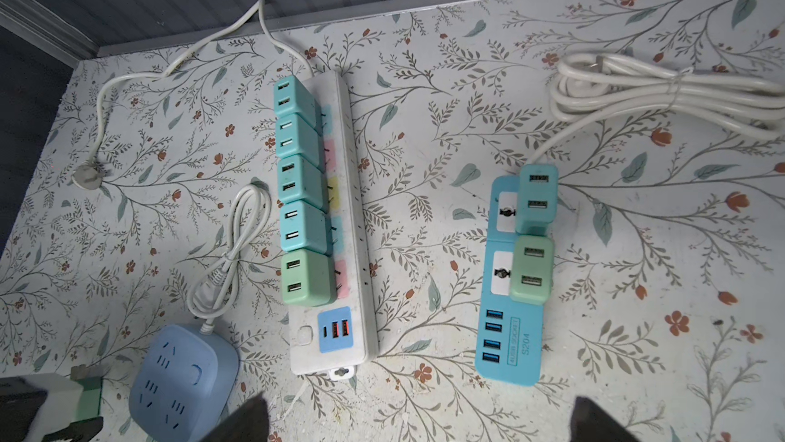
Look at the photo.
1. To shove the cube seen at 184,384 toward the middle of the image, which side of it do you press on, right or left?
Left.
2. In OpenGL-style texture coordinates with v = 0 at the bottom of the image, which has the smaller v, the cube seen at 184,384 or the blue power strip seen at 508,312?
The cube.
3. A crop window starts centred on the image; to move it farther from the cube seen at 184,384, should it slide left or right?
Right.
